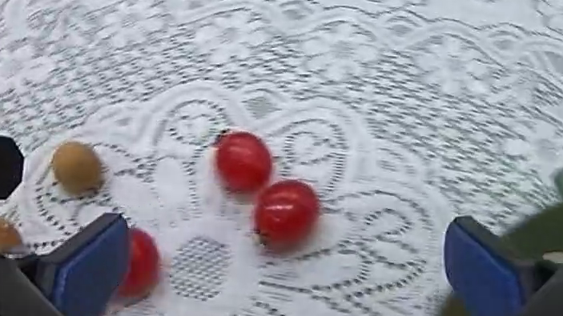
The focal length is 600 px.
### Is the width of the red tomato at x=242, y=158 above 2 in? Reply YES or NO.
NO.

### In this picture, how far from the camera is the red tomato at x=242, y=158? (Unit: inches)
11.9

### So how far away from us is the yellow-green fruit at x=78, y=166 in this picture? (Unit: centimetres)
30.4

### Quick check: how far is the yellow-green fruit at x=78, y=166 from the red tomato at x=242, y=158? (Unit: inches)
3.5

